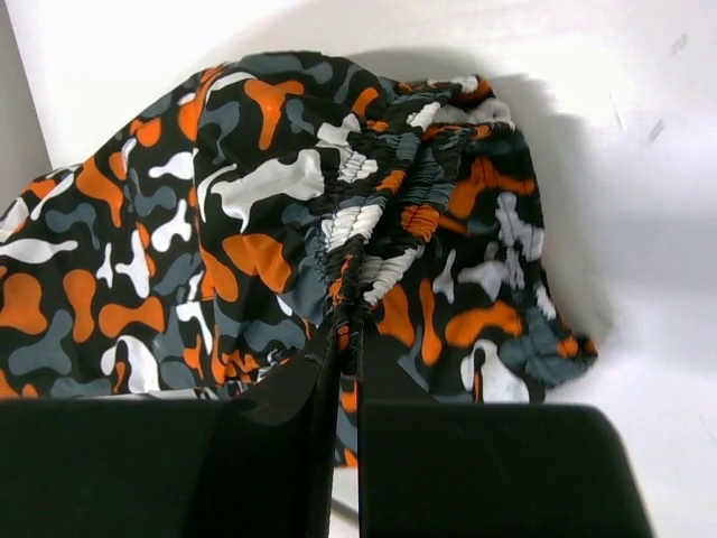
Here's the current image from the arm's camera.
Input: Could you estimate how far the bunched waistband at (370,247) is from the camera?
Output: 16.3 cm from the camera.
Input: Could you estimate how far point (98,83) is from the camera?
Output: 49.0 cm from the camera.
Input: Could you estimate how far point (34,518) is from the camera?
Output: 2.9 cm from the camera.
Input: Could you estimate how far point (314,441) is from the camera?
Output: 6.8 cm from the camera.
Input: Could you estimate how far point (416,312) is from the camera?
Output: 22.5 cm from the camera.
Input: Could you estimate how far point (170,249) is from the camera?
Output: 28.7 cm from the camera.
